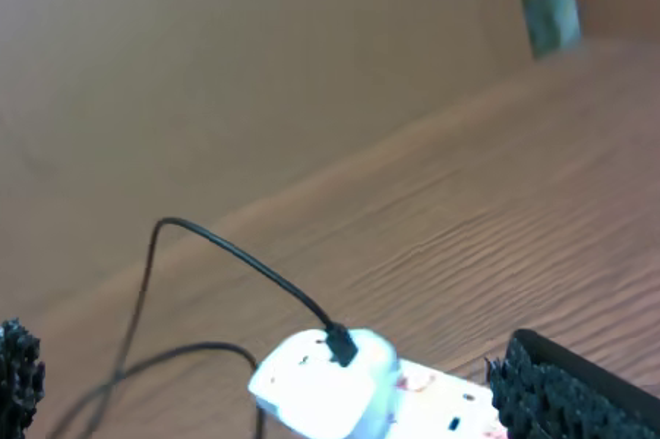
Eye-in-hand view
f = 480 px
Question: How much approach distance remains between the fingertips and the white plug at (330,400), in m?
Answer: 0.106 metres

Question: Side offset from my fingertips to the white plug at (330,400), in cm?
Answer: right: 2.8 centimetres

